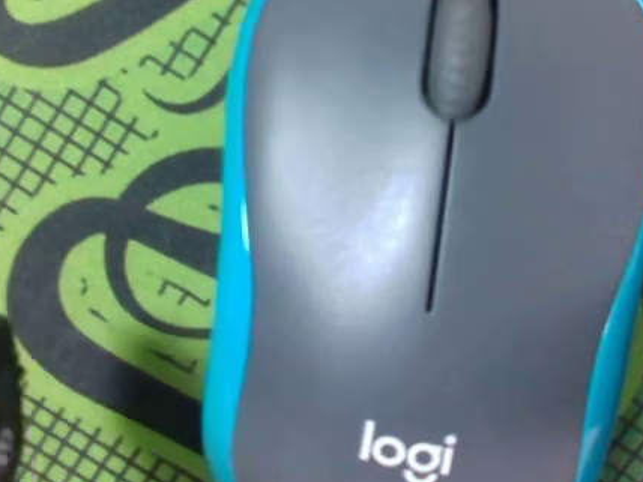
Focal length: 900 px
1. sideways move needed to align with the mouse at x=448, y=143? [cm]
Best guess: 1.1 cm right.
